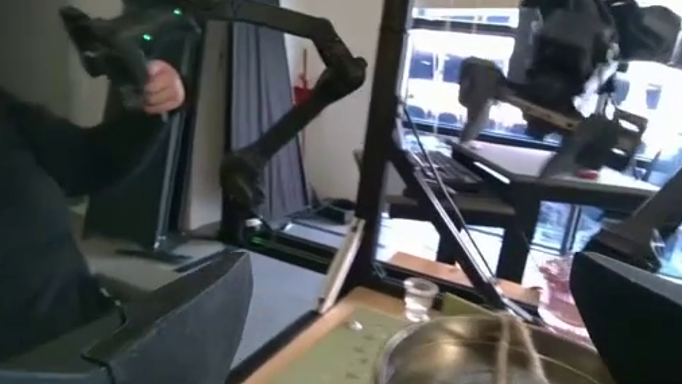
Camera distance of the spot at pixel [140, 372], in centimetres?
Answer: 6.6 centimetres
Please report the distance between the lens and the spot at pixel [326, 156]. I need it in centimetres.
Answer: 359.3 centimetres
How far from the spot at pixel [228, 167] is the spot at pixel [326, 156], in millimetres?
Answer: 2845 millimetres
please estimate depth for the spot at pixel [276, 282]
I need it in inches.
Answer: 26.9 inches
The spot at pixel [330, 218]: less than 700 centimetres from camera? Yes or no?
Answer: Yes
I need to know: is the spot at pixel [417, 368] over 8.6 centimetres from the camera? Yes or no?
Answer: Yes
